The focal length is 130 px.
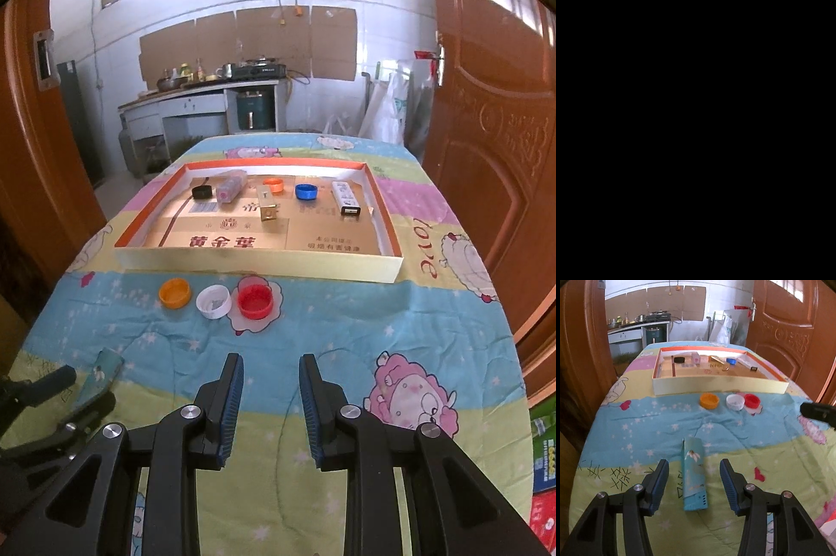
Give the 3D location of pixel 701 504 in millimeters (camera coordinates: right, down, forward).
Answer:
(3, 74, 95)

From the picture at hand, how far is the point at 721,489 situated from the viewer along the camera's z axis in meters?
0.115

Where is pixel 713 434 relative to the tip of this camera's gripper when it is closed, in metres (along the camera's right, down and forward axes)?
(0.023, -0.024, 0.040)

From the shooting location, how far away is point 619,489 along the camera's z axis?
0.329 feet

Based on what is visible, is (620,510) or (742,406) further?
(742,406)

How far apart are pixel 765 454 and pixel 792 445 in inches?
2.35

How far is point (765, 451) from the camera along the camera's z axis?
0.496ft

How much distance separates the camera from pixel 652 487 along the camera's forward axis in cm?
7.3

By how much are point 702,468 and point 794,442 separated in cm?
15.5

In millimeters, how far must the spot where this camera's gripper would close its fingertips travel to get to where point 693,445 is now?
22

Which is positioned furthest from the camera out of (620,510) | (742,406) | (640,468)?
(742,406)

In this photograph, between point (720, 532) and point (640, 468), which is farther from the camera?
point (640, 468)

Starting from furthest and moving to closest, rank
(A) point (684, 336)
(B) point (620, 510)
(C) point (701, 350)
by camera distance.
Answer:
(A) point (684, 336) → (C) point (701, 350) → (B) point (620, 510)

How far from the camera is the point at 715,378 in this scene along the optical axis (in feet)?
0.715

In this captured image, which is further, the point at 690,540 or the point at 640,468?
the point at 640,468

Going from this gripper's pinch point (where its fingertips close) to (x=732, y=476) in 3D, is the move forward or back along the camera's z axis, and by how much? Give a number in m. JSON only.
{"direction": "back", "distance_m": 0.039}

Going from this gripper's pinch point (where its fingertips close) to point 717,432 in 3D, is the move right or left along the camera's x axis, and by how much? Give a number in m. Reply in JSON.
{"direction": "right", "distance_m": 0.028}

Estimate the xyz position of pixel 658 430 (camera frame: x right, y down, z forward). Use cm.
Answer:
(-5.1, 1.6, 16.3)

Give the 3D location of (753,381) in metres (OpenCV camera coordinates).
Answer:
(0.110, -0.074, 0.235)

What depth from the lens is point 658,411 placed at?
189 millimetres

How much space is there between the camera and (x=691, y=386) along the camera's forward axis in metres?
0.222

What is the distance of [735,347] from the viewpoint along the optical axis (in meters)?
0.587

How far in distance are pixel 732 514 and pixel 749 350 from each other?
70.8cm

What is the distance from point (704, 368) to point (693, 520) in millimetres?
302

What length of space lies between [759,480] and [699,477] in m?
0.070

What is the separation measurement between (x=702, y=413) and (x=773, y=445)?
11.4 cm

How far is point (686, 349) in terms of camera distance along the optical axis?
0.375 meters
